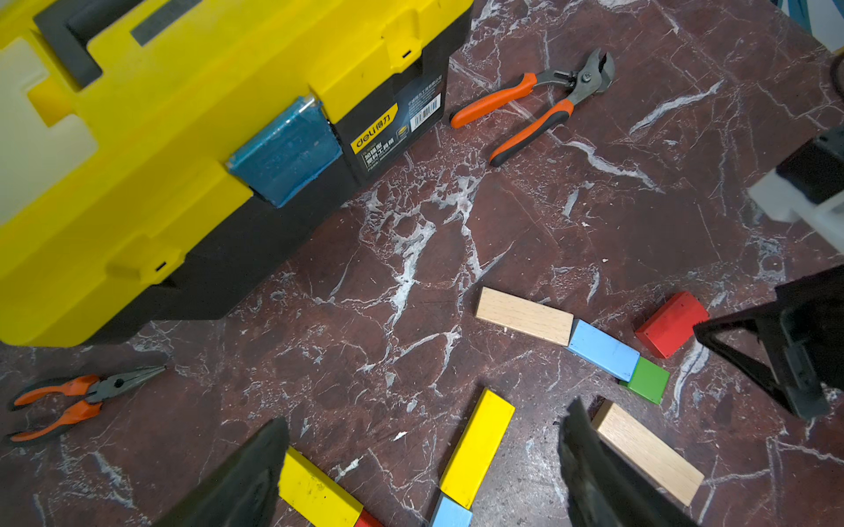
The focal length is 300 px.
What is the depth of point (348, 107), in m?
0.200
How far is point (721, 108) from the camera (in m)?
0.338
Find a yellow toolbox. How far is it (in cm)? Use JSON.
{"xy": [165, 183], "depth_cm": 16.1}
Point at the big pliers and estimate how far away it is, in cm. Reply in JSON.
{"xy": [590, 81], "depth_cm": 33.7}
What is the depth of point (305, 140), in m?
0.194
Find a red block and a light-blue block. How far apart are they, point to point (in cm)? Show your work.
Red block: at (663, 333), depth ≈ 27.9 cm
Light-blue block: at (593, 344), depth ≈ 27.9 cm
Gap in the image plane ≈ 6.7 cm
Depth gap = 27.9 - 27.9 = 0.0 cm
Straight-line distance = √(gap in the image plane² + depth gap²) = √(6.7² + 0.0²) = 6.7 cm
